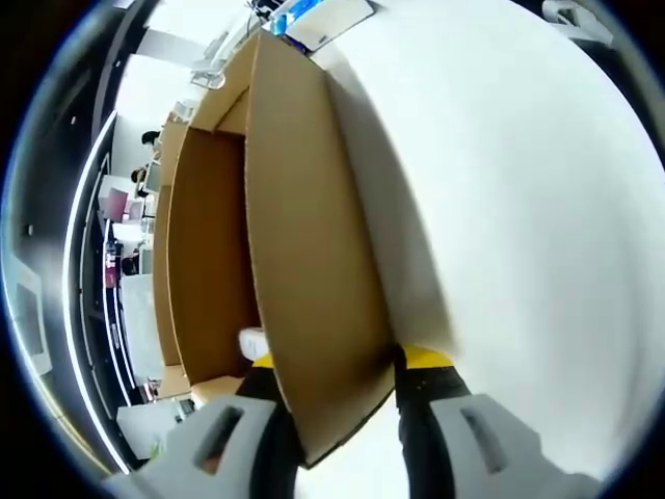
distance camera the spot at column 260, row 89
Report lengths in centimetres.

Around 8.5 cm.

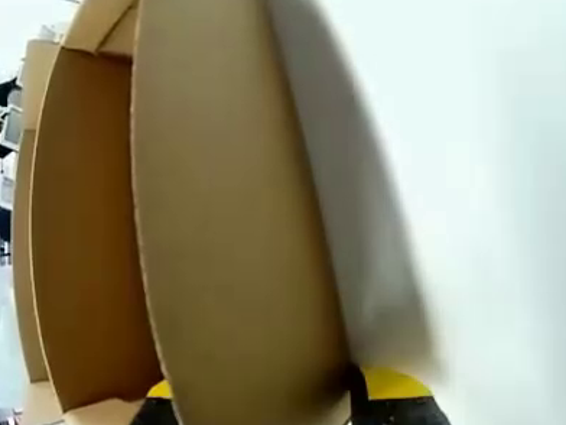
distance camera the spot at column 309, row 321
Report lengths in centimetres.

Around 11.1 cm.

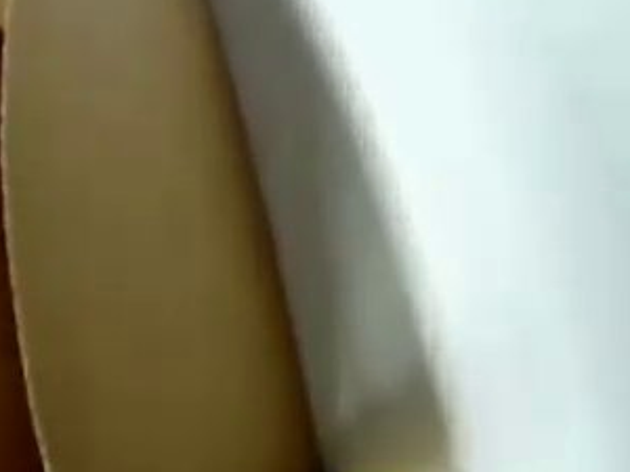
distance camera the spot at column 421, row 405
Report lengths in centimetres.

Around 11.1 cm.

